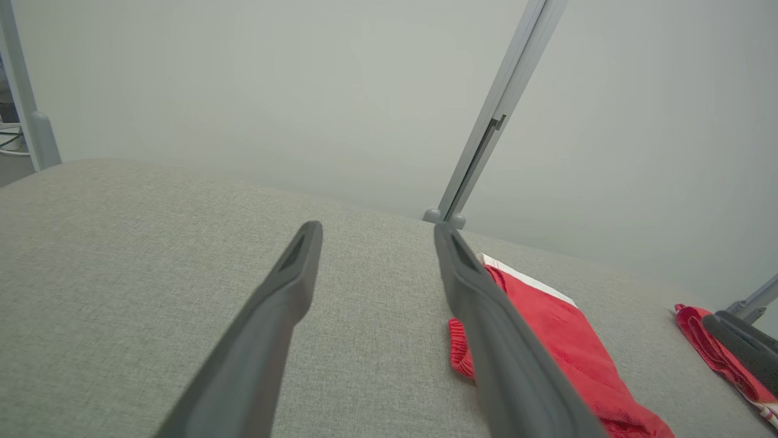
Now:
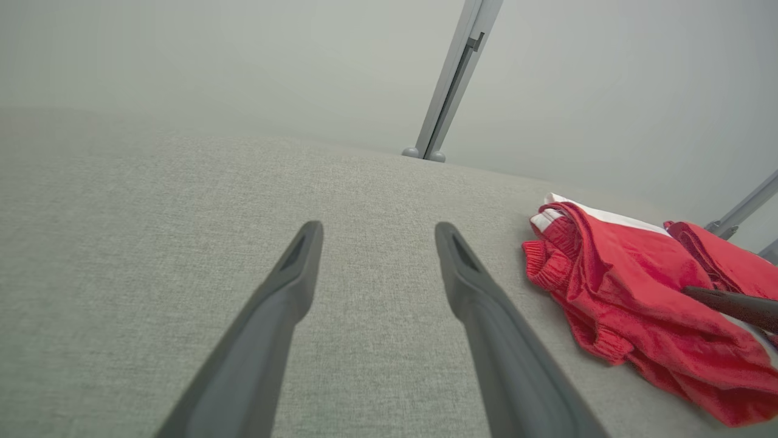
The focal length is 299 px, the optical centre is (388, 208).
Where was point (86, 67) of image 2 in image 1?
[159, 121]
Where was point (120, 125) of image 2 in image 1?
[194, 184]
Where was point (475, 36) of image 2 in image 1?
[498, 117]
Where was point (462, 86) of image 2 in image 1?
[484, 159]
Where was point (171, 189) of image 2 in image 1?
[235, 247]
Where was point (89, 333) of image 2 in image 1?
[171, 371]
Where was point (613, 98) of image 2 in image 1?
[628, 176]
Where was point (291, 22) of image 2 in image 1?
[338, 99]
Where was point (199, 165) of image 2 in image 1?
[257, 226]
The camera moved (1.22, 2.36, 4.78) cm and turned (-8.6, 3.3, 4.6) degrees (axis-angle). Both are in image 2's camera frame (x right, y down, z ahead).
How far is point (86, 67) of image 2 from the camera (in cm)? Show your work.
In image 1: (159, 121)
Lens distortion: too large to triangulate
Estimated depth ≈ 53.9 cm
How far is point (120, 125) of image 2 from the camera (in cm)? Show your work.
In image 1: (194, 184)
Lens distortion: too large to triangulate
Estimated depth ≈ 31.4 cm
